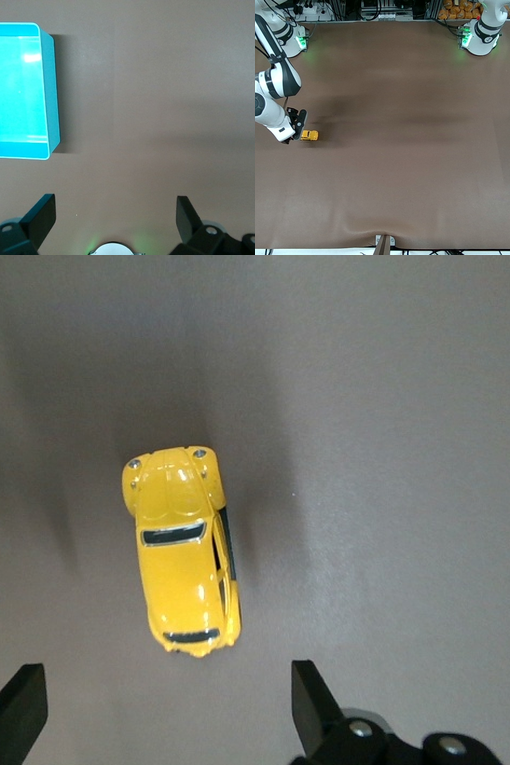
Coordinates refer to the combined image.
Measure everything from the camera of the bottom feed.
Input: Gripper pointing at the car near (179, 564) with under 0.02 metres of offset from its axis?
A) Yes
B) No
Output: B)
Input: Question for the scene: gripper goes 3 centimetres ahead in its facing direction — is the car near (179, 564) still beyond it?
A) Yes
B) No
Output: B)
